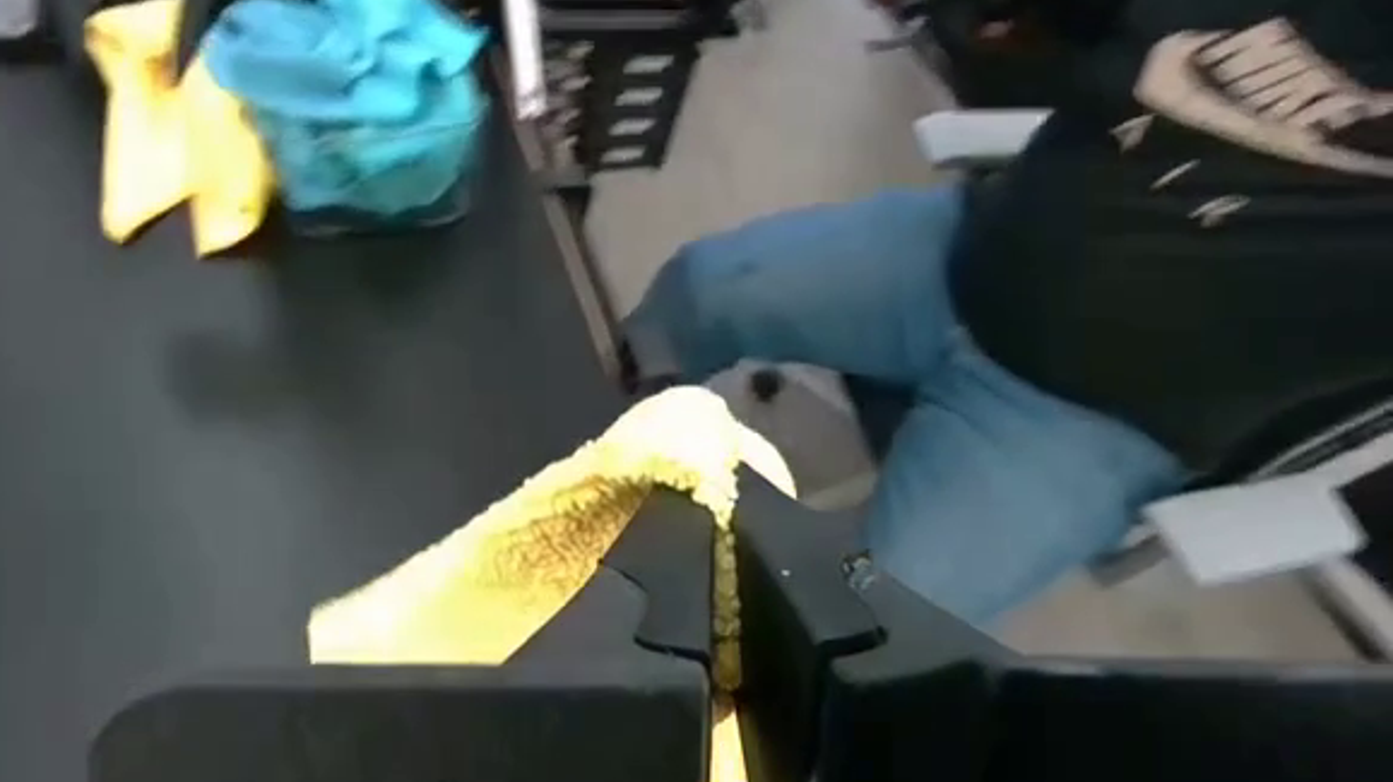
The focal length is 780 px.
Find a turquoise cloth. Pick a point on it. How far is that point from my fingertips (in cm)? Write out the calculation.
Where the fingertips would meet: pixel (701, 510), depth: about 11.0 cm
Turquoise cloth: pixel (347, 66), depth: about 53.9 cm
Forward = object depth - fingertip depth = 53.9 - 11.0 = 42.9 cm
Right of the fingertips: about -20.6 cm
Down from the fingertips: about -23.3 cm
Total distance = sqrt(forward^2 + right^2 + down^2) = sqrt(42.9^2 + (-20.6)^2 + (-23.3)^2) = 53.0 cm
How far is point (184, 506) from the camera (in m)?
0.478
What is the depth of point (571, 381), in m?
0.593
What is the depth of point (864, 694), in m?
0.051
